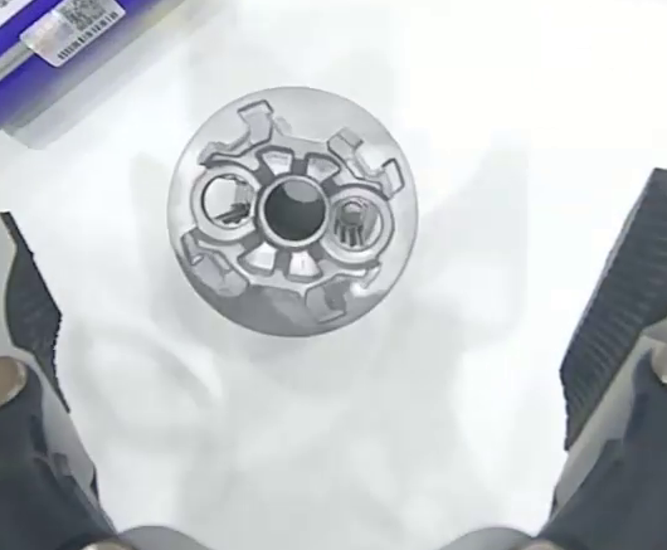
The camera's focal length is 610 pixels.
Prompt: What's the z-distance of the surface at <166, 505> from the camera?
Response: About 219 mm

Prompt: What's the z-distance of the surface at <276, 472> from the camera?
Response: About 215 mm

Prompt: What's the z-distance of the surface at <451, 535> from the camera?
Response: About 217 mm

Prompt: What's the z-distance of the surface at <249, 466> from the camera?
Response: About 215 mm

